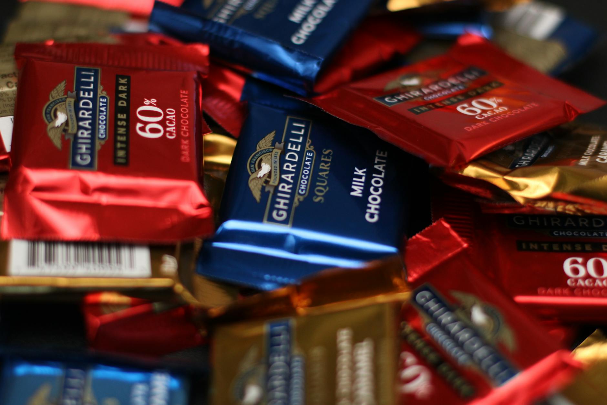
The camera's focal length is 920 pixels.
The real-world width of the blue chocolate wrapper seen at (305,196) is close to 6 cm.
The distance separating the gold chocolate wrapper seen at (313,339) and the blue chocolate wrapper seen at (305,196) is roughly 5 cm.
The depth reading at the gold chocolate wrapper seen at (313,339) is 23 cm.
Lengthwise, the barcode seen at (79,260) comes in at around 4 cm.
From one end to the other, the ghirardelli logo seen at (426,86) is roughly 4 cm.
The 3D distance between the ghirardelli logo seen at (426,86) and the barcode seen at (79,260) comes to 12 cm.
